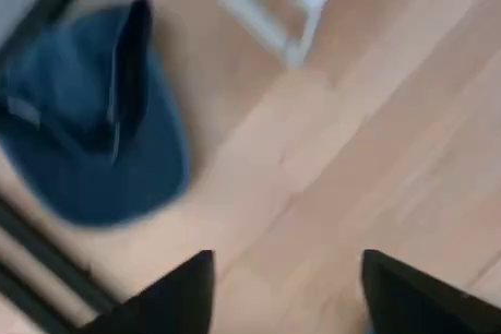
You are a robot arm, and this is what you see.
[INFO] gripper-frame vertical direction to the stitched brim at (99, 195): Down.
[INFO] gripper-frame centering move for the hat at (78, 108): Left 179 millimeters, then up 23 millimeters.
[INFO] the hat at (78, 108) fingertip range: 306 millimeters.
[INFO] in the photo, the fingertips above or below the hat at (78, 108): Below.
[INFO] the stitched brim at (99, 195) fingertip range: 286 millimeters.
